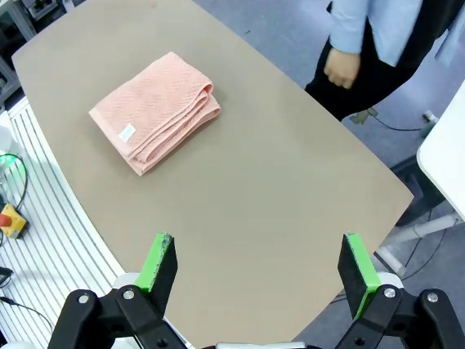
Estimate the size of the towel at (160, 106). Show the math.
True size ≈ 25.7 cm
Edges: (112, 145), (202, 74)
Size in pixels = sqrt((202 - 112)^2 + (145 - 74)^2) = 115 px
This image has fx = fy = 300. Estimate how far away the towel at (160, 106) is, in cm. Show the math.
Distance = focal length * true size / size in pixels = 300 * 25.7 / 115 = 67.0 cm
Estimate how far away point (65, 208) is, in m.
0.736
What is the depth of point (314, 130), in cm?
69.9
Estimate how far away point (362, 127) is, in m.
1.746
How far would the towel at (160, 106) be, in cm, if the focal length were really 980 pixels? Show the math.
Distance = focal length * true size / size in pixels = 980 * 25.7 / 115 = 219.0 cm
